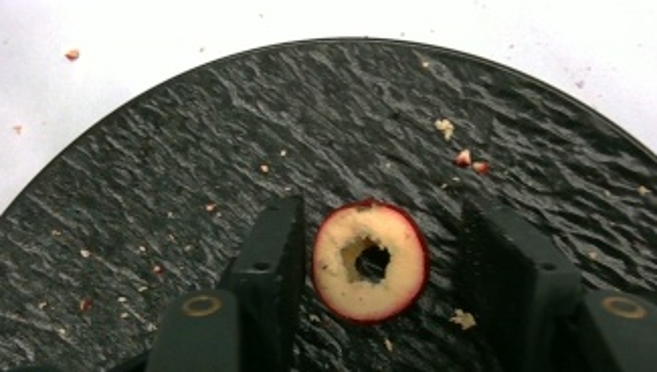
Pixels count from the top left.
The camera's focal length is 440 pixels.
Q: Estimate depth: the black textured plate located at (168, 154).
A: 12.6 centimeters.
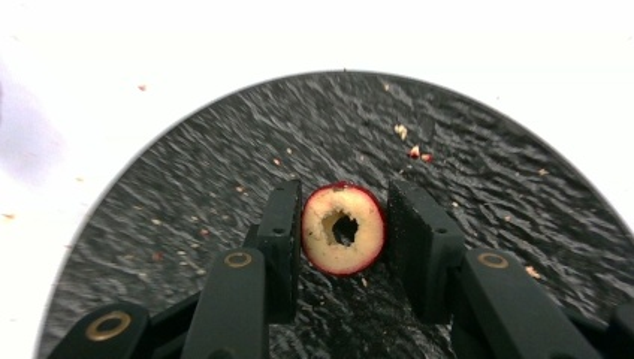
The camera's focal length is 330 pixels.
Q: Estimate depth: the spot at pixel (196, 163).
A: 13.4 centimeters.
